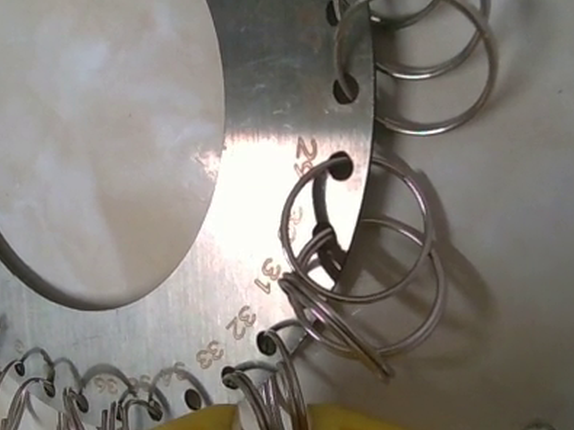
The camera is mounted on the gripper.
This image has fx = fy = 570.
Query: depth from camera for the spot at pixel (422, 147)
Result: 0.086 metres
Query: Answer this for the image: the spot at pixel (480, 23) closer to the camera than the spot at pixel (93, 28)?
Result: yes
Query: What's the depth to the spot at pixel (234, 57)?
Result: 0.097 metres
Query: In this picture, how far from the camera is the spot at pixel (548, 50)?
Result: 0.077 metres
